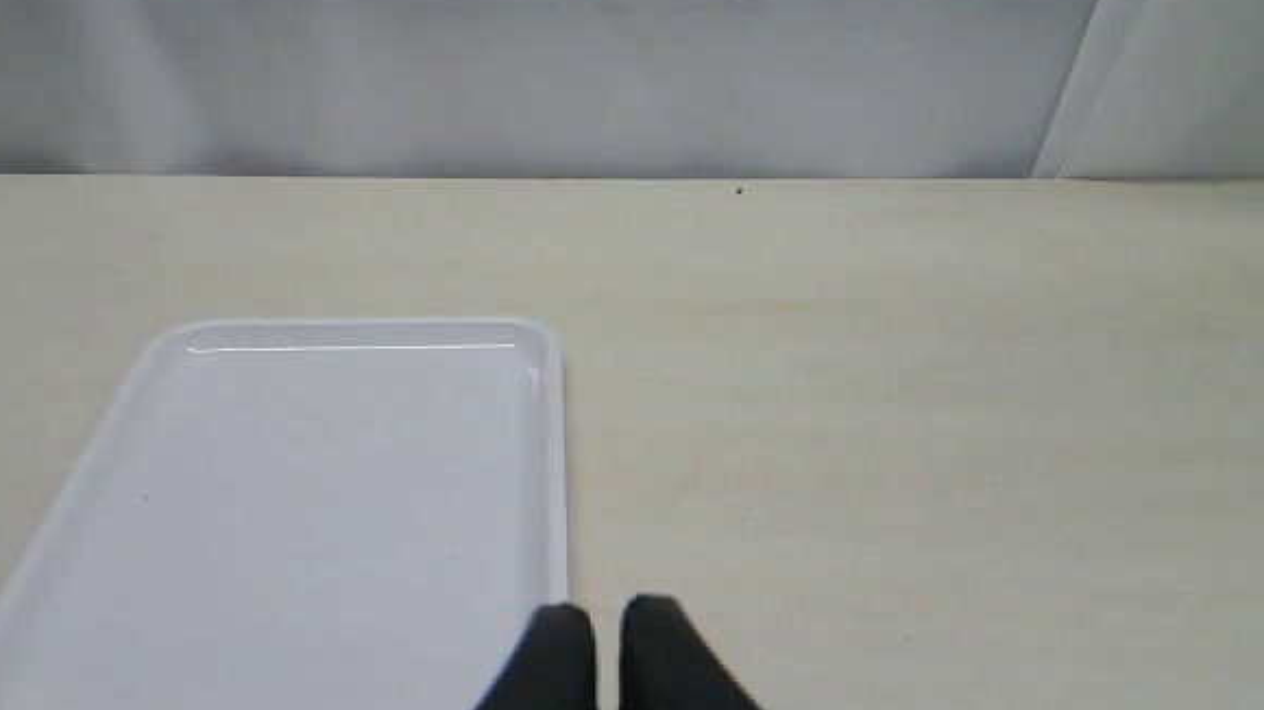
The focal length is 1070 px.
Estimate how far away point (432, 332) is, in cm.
54.0
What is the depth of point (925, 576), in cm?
41.0
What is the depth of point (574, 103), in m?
0.689
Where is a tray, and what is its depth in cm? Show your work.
Location: (293, 558)
Edges: (29, 549), (565, 549)
Apparent size = 565 - 29 = 536 px
True size ~ 20.2 cm
Distance = focal length * true size / apparent size = 1070 * 20.2 / 536 = 40.3 cm
